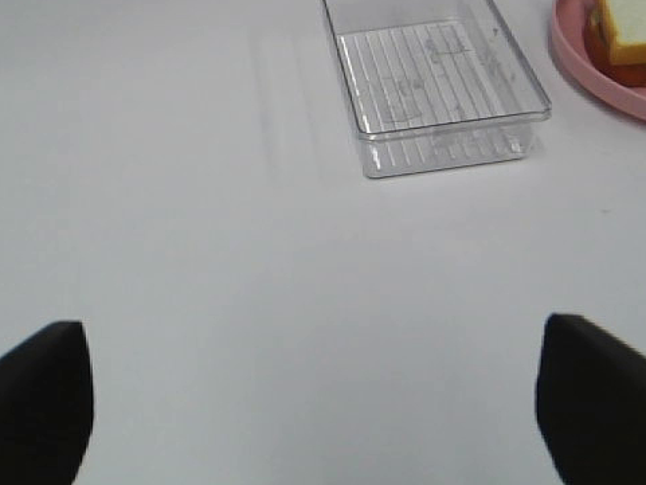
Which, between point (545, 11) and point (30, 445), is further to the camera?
point (545, 11)

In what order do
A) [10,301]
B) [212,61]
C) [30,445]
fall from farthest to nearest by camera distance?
[212,61]
[10,301]
[30,445]

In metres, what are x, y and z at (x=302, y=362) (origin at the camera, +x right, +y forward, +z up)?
(-0.012, 0.392, -0.069)

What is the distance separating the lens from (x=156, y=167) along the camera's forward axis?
1.597 feet

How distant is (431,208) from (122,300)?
0.697 ft

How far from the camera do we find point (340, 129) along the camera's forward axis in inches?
19.89

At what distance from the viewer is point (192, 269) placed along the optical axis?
1.418 ft

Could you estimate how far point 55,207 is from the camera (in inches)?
18.37

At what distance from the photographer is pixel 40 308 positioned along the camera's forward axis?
41.8 centimetres

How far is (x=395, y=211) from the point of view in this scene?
45.6 centimetres

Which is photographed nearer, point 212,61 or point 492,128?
point 492,128

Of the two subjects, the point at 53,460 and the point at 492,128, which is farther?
the point at 492,128

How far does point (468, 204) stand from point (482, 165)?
40mm

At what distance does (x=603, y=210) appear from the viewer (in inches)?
17.79

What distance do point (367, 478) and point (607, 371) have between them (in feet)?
0.899

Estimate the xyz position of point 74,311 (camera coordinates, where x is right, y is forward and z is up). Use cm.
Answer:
(-15.4, 41.6, -4.2)

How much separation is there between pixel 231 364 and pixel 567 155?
11.09 inches

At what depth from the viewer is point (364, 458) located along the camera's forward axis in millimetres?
359

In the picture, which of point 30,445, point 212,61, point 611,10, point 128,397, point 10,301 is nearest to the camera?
point 30,445

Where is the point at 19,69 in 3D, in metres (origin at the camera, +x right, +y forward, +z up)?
(-0.261, 0.559, 0.149)

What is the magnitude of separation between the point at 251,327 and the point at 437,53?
0.295m

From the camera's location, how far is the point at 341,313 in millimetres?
410

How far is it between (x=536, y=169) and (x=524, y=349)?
0.145 metres
